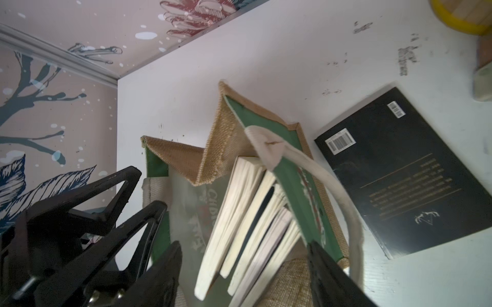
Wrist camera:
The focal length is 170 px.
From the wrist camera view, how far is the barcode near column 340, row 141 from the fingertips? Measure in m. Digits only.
0.278
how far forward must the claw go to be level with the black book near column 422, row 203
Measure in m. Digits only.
0.133
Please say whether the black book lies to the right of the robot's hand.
yes
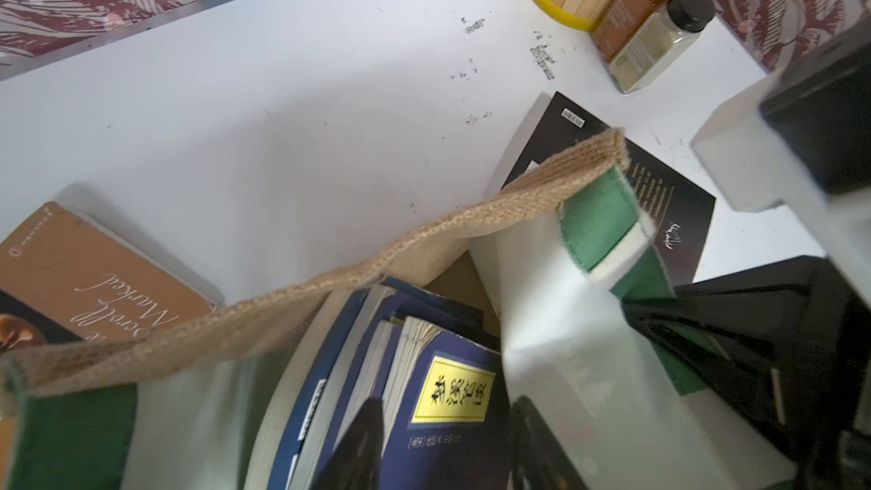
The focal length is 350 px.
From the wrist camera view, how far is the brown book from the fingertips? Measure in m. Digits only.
0.329
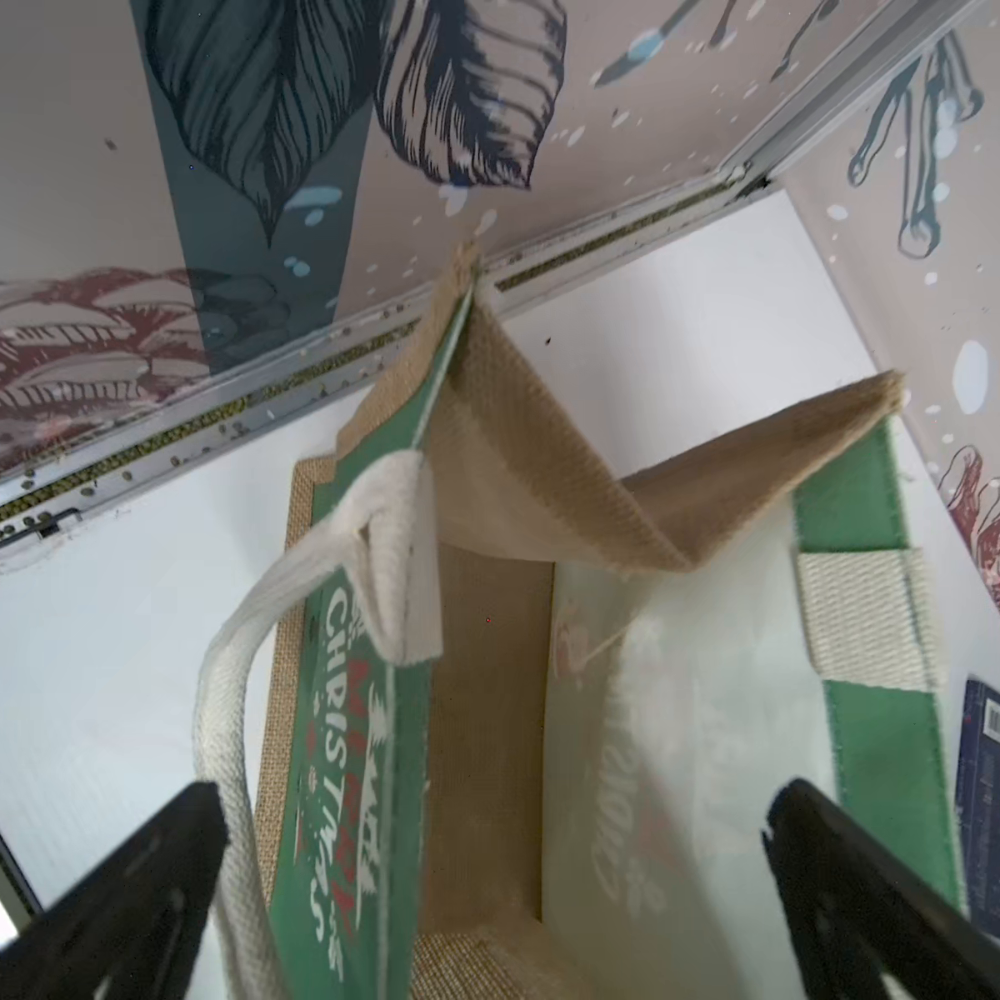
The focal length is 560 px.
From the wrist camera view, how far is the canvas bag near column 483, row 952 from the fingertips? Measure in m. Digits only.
0.193
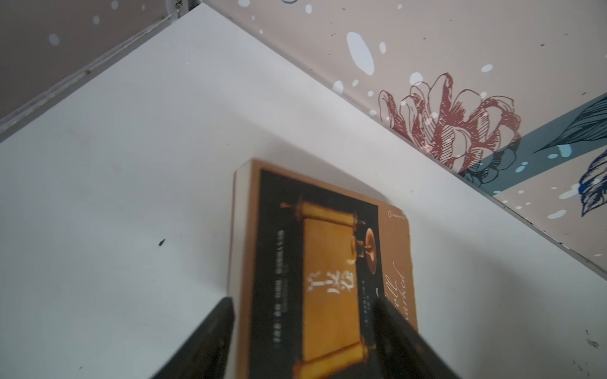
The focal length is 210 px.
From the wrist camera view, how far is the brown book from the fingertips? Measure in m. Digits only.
0.037
